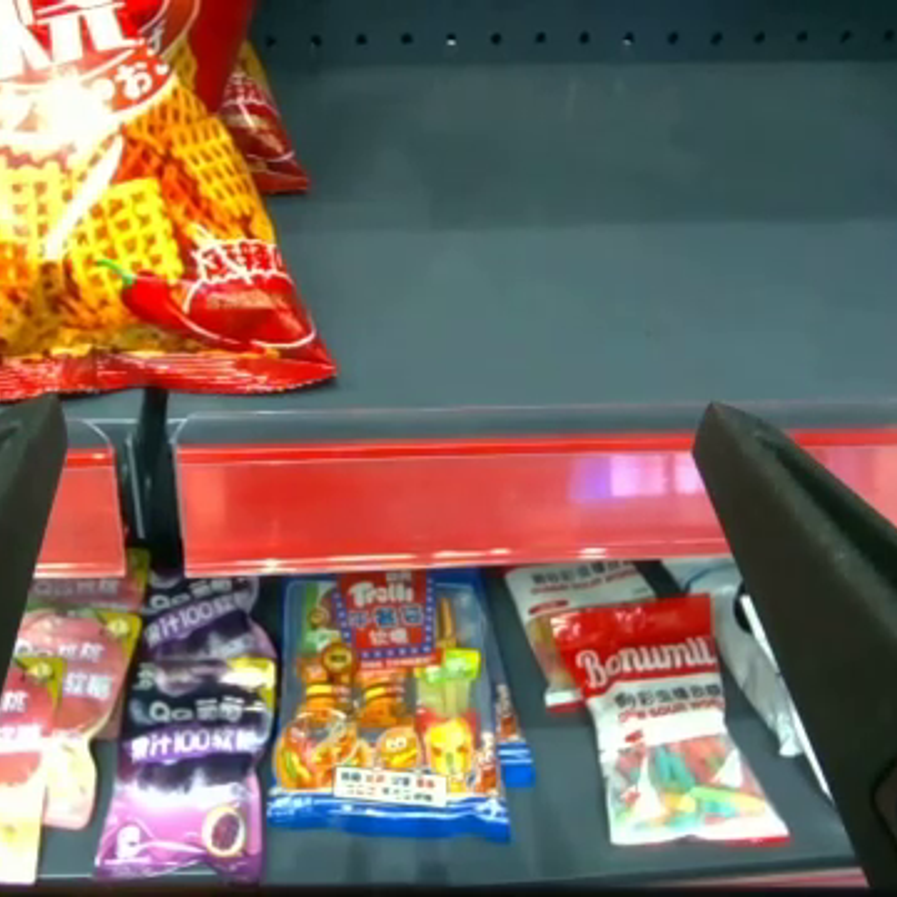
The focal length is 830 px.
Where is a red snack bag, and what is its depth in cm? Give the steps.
Position in the image: (683, 793)
Edge pixels: (634, 607), (698, 835)
Size in pixels = √((698 - 634)² + (835 - 607)²) = 237 px
Actual size ≈ 13.8 cm
Distance from the camera = focal length · actual size / size in pixels = 830 · 13.8 / 237 = 48.3 cm
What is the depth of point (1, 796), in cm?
48.0
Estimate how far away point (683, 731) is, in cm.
50.6
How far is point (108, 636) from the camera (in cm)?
53.8
